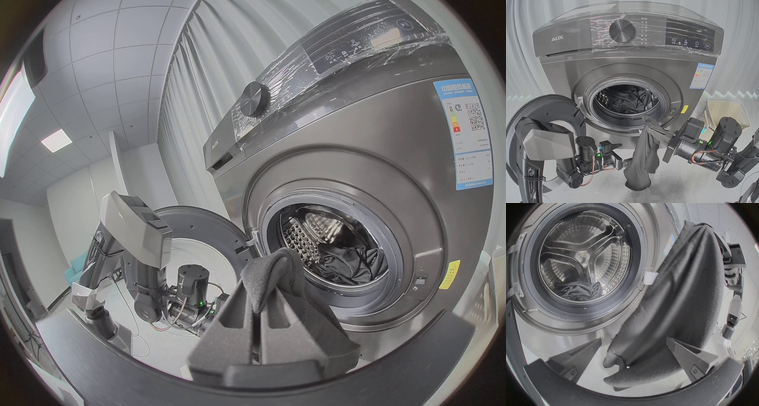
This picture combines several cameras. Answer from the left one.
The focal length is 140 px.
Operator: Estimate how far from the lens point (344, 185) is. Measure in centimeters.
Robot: 17.0cm
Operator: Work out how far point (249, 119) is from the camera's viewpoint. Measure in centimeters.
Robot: 22.4cm
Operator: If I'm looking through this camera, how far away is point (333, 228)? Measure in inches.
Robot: 20.3in
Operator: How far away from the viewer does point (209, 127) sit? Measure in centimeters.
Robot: 120.5cm
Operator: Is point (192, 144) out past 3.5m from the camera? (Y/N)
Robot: N
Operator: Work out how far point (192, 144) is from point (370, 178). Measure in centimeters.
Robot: 191.4cm
